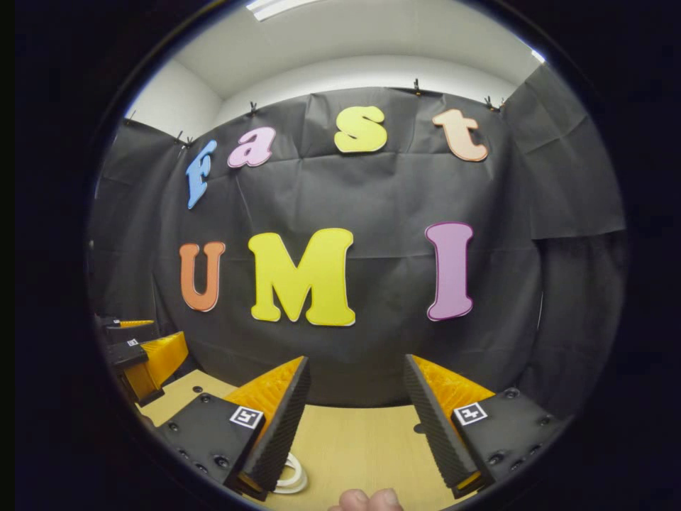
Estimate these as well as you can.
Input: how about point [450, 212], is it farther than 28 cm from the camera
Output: yes
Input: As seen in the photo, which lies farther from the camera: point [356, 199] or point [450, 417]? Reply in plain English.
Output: Of point [356, 199] and point [450, 417], the one with the larger depth is point [356, 199].
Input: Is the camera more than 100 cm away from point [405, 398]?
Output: no
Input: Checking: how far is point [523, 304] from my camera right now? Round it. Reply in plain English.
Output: Point [523, 304] has a depth from the camera of 58 cm.
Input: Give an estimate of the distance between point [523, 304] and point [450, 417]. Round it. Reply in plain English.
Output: The distance of point [523, 304] from point [450, 417] is about 78 cm.
